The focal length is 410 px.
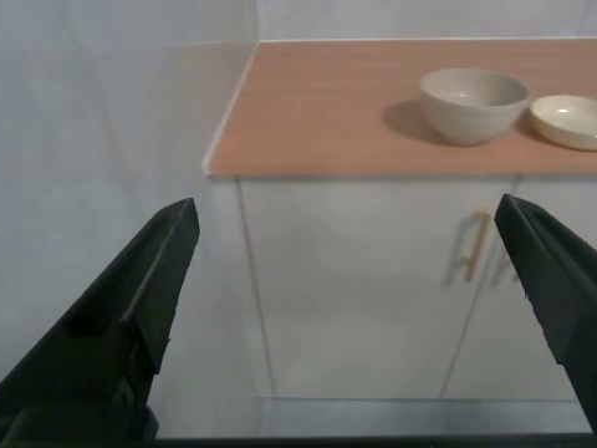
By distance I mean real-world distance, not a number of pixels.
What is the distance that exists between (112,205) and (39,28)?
113mm

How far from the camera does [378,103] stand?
0.647 m

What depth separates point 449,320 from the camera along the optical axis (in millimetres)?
714

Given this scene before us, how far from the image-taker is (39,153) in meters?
0.211

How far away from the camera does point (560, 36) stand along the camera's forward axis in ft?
2.923

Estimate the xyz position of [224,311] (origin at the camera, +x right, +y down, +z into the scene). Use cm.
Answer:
(-11.2, 13.3, 61.5)

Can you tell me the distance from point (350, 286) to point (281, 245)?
14.5 centimetres

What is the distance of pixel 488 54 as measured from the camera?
0.838 metres

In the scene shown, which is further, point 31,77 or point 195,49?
point 195,49

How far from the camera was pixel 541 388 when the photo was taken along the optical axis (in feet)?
2.809

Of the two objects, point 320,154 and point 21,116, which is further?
point 320,154

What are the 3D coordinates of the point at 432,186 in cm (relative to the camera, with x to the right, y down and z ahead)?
(17.5, -5.0, 51.7)

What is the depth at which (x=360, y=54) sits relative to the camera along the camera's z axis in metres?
0.827

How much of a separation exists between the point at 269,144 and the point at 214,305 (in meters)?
0.231

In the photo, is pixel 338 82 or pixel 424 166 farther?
pixel 338 82

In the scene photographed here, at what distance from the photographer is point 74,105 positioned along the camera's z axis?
23.6 cm

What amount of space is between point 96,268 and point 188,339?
0.214 meters
